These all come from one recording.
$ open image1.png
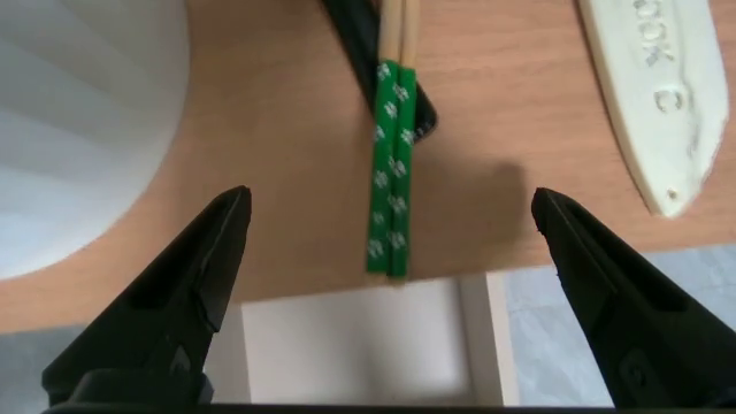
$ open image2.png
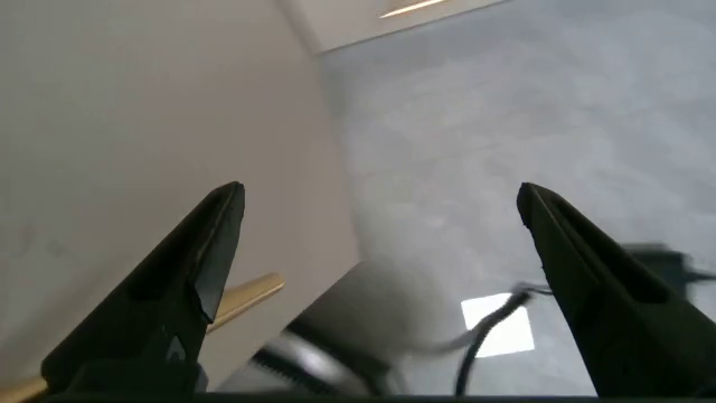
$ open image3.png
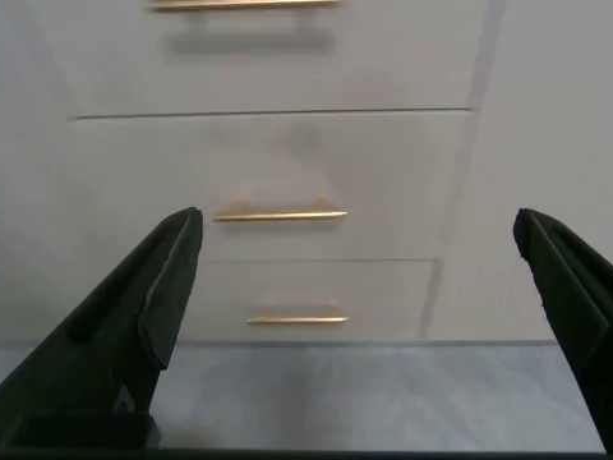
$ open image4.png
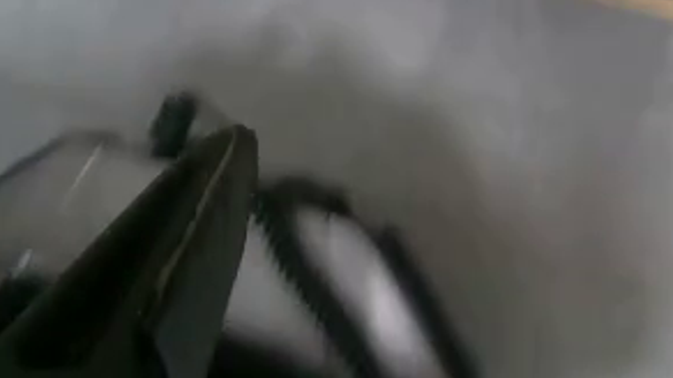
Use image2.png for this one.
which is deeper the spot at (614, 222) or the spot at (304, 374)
spot at (614, 222)
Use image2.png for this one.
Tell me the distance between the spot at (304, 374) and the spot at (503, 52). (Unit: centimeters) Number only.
68.2
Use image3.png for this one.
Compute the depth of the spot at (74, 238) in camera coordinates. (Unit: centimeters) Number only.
56.2
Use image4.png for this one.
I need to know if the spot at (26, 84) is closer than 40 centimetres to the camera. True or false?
false
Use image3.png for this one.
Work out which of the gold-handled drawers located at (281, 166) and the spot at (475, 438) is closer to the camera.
gold-handled drawers located at (281, 166)
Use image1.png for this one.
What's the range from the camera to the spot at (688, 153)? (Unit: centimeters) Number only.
14.2
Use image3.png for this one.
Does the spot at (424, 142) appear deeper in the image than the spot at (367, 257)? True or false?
false
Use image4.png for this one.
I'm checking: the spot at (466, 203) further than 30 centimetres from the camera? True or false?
true
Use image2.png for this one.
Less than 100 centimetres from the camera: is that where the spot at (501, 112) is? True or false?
true
